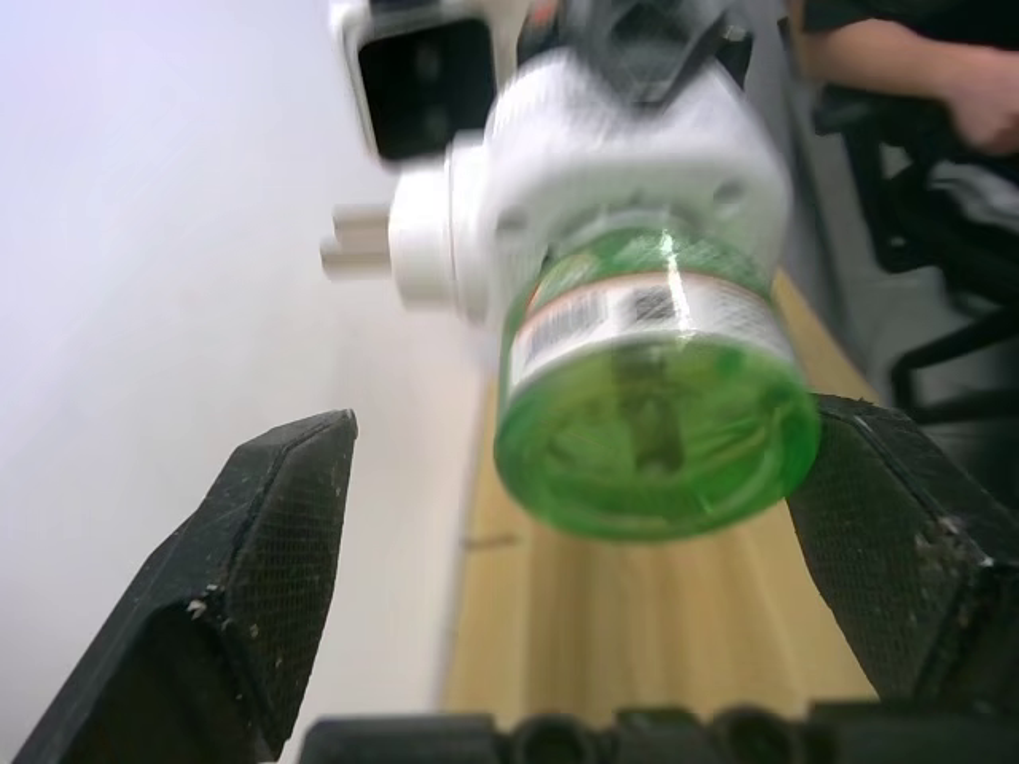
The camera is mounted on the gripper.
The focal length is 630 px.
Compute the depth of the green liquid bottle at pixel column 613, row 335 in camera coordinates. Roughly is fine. 8 centimeters.
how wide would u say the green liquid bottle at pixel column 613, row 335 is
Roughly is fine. 4 centimeters.
